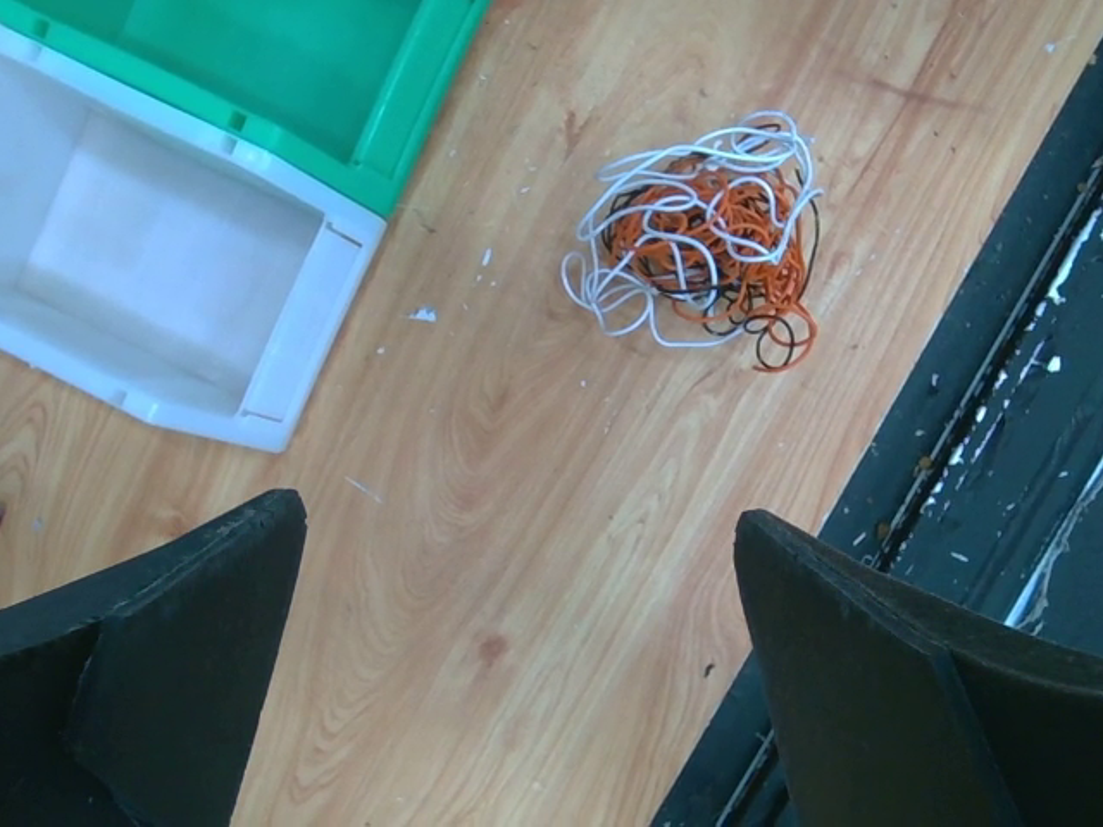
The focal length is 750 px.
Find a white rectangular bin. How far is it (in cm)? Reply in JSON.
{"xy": [93, 231], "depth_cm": 37.8}
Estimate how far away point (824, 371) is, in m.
0.37
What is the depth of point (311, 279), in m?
0.33
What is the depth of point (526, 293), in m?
0.37
